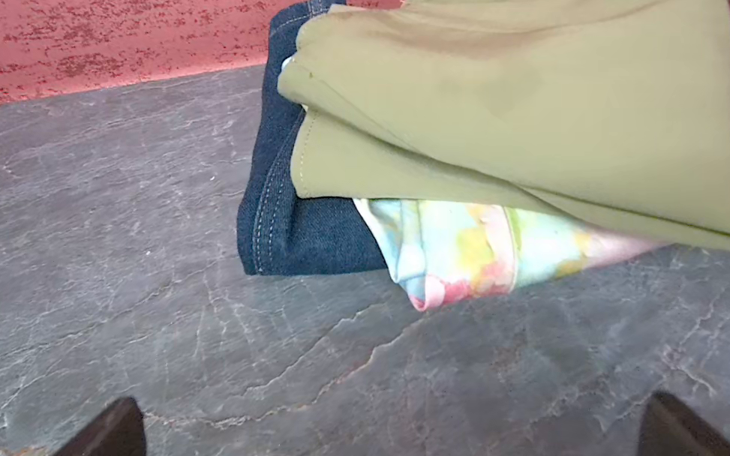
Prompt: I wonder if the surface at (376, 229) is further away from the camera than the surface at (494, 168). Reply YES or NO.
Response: YES

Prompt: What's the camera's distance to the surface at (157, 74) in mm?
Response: approx. 461 mm

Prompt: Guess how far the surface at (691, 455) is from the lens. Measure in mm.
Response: approx. 83 mm

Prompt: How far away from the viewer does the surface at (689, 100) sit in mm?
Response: approx. 189 mm

